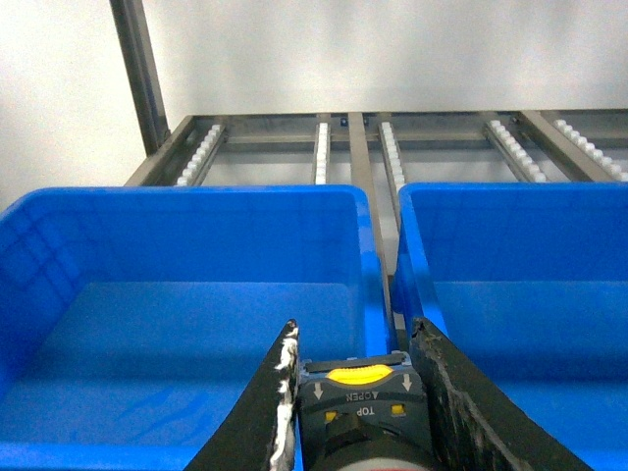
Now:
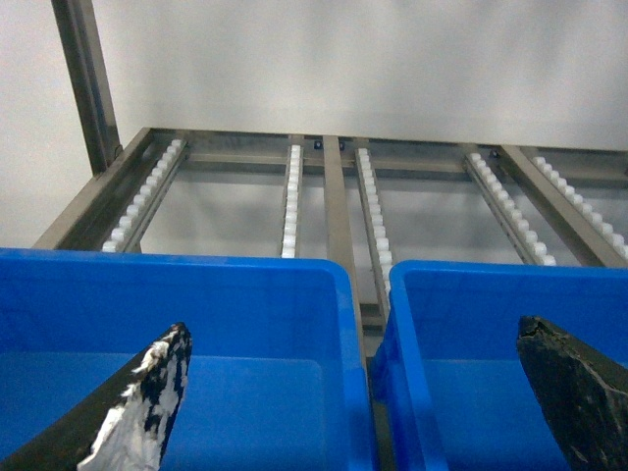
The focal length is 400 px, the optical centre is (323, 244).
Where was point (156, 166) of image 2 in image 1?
[199, 146]
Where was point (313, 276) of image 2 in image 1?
[336, 198]
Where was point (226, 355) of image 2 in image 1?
[267, 281]
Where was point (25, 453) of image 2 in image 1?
on the gripper
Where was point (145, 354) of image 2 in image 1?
on the gripper
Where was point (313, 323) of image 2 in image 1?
[339, 244]
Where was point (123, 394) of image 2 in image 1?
on the gripper
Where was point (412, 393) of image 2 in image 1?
[417, 268]
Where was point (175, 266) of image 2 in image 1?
[224, 194]
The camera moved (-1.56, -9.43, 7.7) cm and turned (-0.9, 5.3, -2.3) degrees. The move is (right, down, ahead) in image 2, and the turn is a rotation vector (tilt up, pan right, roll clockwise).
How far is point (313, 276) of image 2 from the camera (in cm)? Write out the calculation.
In image 1: (336, 198)
Lens distortion: small
Corrected for the turn = (336, 198) rotated by (0.9, -5.3, 2.3) degrees = (301, 191)
Shift in y = 191 - 276 = -85 px
Pixels from centre = 191 - 244 = -53 px
Depth = (focal length * move down - pixels from centre * move ahead) / shift = (400 * (-9.43) - (-53) * 7.7) / (-85) = (-3772 - (-408.1)) / (-85) = -3363.9 / (-85) = 39.6 cm
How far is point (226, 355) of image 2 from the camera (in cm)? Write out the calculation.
In image 1: (267, 281)
Lens distortion: small
Corrected for the turn = (267, 281) rotated by (0.9, -5.3, 2.3) degrees = (227, 272)
Shift in y = 272 - 355 = -83 px
Pixels from centre = 272 - 244 = 28 px
Depth = (focal length * move down - pixels from centre * move ahead) / shift = (400 * (-9.43) - 28 * 7.7) / (-83) = (-3772 - 215.6) / (-83) = -3987.6 / (-83) = 48.0 cm
